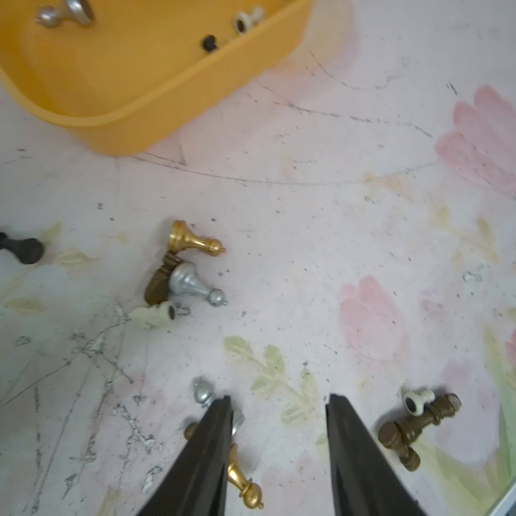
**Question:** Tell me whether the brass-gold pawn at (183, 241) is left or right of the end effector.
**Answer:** Left.

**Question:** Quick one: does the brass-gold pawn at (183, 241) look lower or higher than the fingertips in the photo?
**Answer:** Higher.

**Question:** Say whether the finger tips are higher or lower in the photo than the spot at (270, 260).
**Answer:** Lower.

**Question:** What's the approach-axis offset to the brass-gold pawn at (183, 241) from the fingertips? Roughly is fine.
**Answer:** ~0.13 m.

